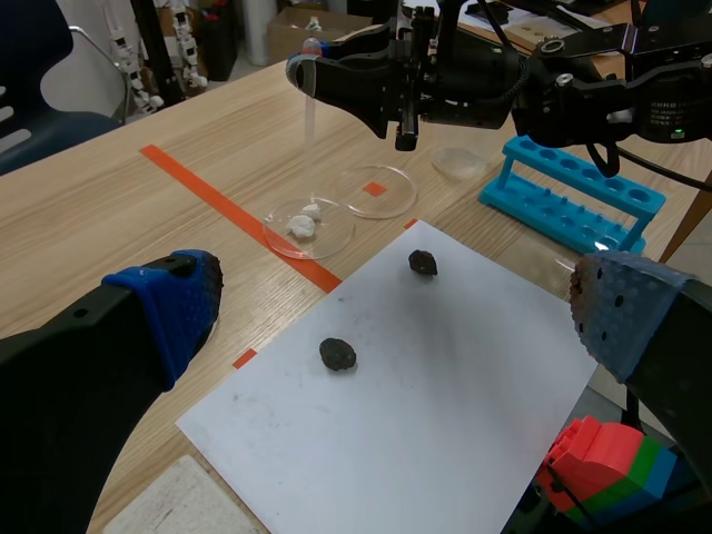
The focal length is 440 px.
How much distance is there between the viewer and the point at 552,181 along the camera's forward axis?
52.7cm

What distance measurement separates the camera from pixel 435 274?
1.357ft

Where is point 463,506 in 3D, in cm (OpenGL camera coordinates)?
(6.8, -15.3, -28.6)

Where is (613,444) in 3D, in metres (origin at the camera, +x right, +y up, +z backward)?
(0.163, -0.109, -0.279)

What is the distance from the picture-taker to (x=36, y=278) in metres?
0.398

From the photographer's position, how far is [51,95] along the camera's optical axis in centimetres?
149.9

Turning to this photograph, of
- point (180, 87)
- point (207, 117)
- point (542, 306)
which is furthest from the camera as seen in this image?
point (180, 87)

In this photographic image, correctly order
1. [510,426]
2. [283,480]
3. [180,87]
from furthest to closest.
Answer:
[180,87]
[510,426]
[283,480]

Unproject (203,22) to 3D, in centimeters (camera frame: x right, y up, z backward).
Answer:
(-73.0, 117.6, -201.8)

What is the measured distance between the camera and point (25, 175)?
0.494 metres

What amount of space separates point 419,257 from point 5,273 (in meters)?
0.385

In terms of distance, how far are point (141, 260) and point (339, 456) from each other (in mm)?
265

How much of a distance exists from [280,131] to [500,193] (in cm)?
29.1

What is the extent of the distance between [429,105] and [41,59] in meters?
1.096

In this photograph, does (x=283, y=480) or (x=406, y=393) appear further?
(x=406, y=393)

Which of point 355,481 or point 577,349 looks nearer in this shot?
point 355,481

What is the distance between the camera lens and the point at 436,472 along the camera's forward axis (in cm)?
29.9

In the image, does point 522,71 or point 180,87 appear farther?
point 180,87

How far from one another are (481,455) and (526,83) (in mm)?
269

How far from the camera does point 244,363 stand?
34.9 cm

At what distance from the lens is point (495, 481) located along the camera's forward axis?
297 millimetres

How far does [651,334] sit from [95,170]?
57.3 cm

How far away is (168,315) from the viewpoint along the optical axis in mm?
93
